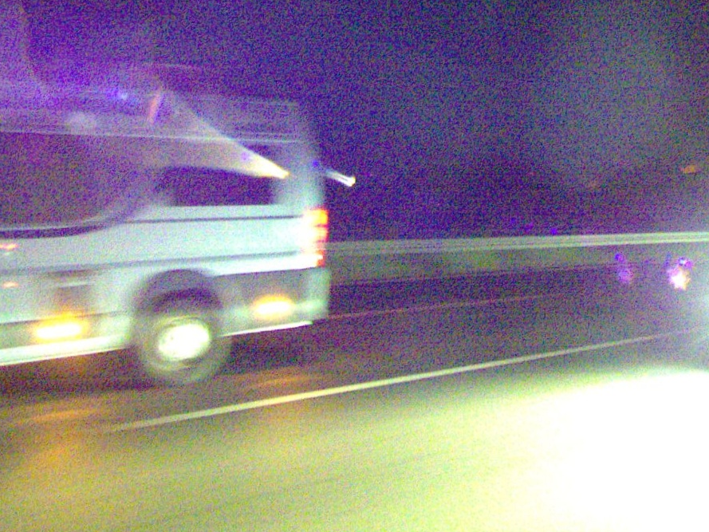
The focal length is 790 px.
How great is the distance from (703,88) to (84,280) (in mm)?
32448

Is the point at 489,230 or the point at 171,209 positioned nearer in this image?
the point at 171,209

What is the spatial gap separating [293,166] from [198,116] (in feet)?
3.18

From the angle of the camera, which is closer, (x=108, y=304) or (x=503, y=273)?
(x=108, y=304)

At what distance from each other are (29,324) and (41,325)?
0.08 m

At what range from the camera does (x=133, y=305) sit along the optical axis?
6773 millimetres

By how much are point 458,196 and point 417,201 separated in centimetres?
143

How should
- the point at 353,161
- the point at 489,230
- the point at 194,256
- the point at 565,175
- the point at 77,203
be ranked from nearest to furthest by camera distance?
the point at 77,203, the point at 194,256, the point at 353,161, the point at 489,230, the point at 565,175

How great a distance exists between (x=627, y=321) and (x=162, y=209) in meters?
6.17

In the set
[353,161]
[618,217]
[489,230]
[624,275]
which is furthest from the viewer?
[618,217]

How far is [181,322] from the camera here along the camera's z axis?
22.9 ft

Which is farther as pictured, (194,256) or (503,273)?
(503,273)

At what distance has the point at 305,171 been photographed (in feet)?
24.9

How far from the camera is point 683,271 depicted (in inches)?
698

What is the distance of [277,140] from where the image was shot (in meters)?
7.41

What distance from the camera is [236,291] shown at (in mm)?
7531

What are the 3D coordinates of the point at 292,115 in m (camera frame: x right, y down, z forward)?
(-0.57, -1.37, 7.53)

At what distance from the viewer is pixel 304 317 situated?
7660 mm

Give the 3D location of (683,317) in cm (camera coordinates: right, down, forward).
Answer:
(443, 69, 1028)

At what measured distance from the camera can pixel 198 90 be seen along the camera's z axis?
7591 millimetres

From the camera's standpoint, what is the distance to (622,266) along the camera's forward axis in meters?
19.7

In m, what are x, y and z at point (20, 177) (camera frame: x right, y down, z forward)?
(-2.48, -0.65, 6.32)

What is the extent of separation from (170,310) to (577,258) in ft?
54.2
